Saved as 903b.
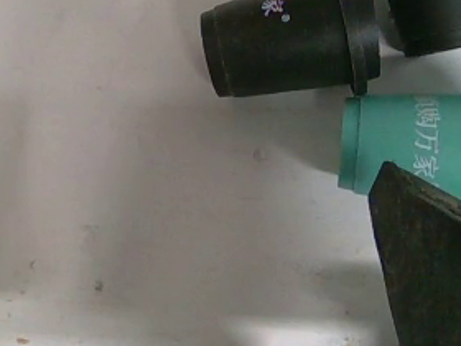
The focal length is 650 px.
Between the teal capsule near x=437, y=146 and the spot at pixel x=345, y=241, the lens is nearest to the teal capsule near x=437, y=146.
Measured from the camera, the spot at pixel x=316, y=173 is 18.4 centimeters away.
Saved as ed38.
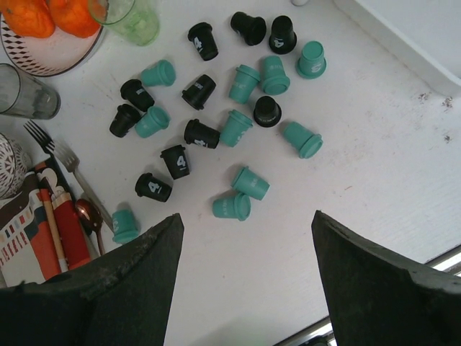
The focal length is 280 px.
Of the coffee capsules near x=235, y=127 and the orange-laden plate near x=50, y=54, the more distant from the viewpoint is the orange-laden plate.
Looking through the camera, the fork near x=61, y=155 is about 45.8 centimeters away.
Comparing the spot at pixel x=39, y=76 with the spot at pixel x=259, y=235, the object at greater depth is the spot at pixel x=39, y=76.
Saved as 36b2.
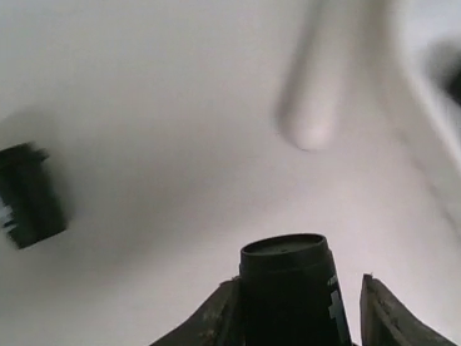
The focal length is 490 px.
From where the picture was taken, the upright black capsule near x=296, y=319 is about 12.4 centimeters away.
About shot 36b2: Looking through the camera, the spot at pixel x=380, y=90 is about 24.9 centimeters away.
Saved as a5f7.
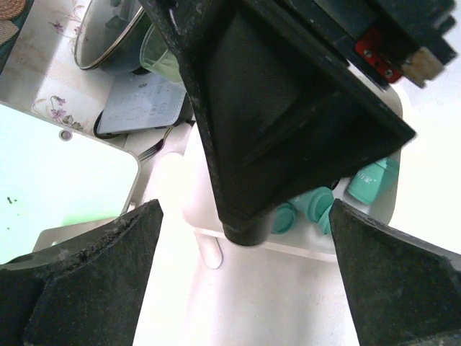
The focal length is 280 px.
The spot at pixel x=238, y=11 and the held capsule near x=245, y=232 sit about 9.0 centimeters from each other.
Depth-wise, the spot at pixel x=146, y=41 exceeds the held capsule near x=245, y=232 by 24.7 centimeters.
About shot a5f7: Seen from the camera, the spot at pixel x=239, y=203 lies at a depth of 11.3 centimeters.
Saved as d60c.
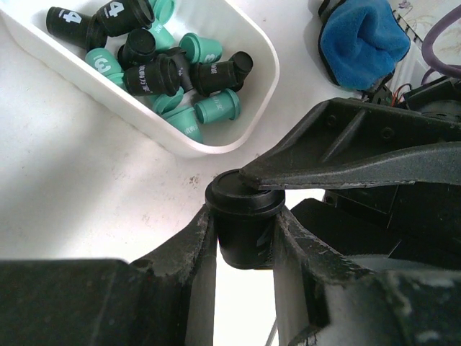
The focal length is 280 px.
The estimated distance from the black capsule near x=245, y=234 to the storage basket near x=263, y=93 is 20.3 centimeters.
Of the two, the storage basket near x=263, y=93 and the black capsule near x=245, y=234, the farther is the storage basket.
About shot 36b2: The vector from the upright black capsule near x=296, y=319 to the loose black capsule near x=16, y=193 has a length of 14.7 centimeters.
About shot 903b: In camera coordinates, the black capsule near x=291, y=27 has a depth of 16.0 centimeters.
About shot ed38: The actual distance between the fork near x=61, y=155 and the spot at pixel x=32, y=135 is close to 6.5 centimeters.
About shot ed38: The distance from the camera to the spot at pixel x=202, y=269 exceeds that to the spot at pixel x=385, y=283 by 31.5 centimeters.
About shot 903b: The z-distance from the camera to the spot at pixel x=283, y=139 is 18.5 centimeters.
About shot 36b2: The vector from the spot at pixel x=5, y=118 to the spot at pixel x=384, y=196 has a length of 18.9 centimeters.
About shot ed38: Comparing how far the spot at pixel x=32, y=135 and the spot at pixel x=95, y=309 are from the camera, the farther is the spot at pixel x=32, y=135.
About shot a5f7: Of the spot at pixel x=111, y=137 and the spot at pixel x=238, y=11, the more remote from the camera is the spot at pixel x=111, y=137.
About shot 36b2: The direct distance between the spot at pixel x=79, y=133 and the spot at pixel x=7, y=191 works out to 4.6 centimeters.
